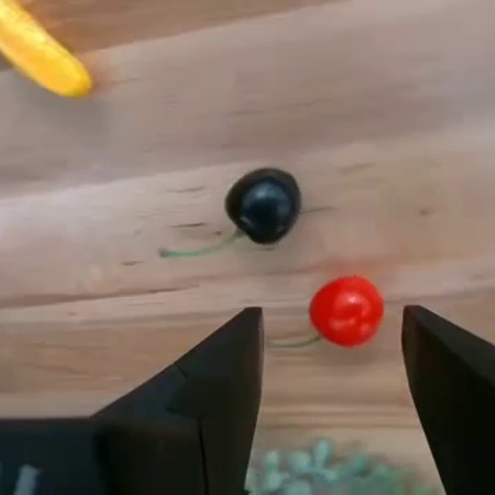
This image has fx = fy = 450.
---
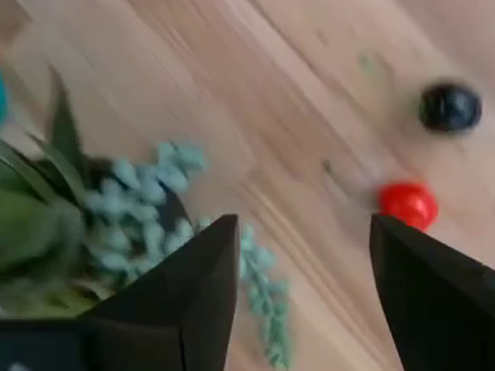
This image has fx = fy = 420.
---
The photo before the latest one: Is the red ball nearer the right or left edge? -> Right.
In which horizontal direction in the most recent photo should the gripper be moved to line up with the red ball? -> Right.
